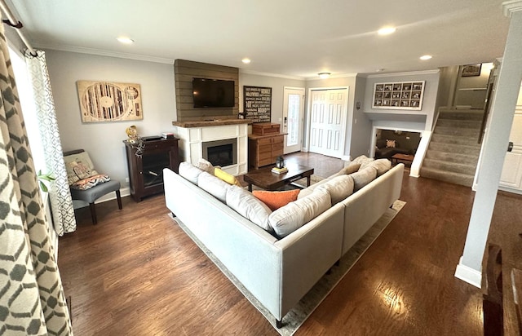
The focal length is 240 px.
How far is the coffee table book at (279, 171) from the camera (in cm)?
393.8
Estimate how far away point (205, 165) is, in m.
3.02
